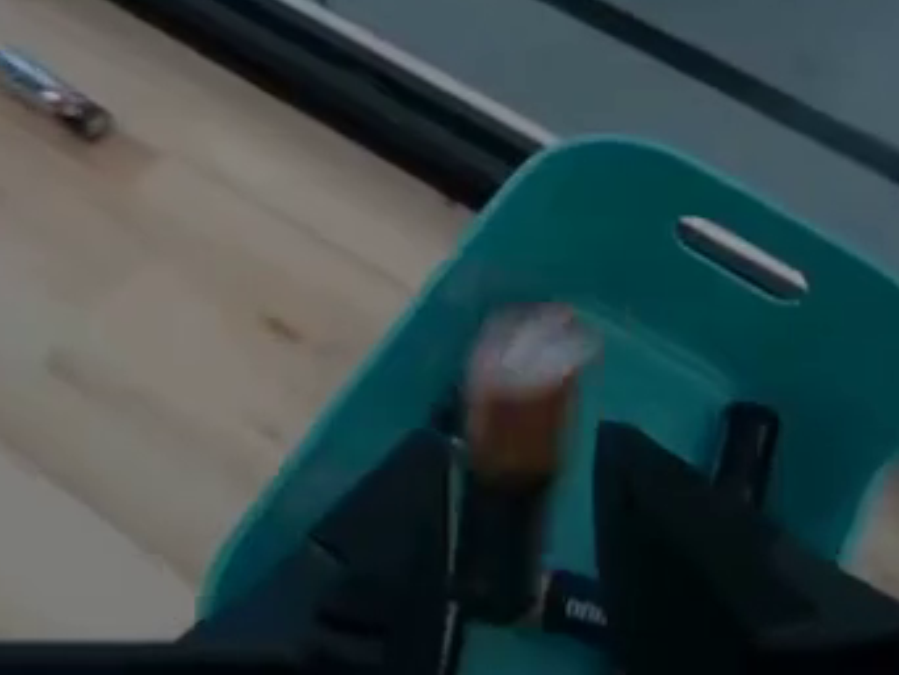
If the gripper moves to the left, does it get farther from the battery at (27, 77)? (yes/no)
No.
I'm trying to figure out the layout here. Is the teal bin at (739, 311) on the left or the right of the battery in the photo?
Right.
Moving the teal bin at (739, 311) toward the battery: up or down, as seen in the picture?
Up.
